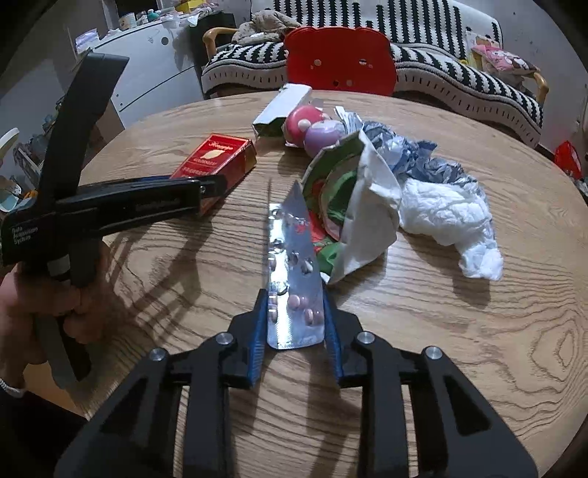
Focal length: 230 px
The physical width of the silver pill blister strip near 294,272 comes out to 30 mm.
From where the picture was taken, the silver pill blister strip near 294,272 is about 129 mm away.
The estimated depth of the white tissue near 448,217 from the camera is 123 mm.
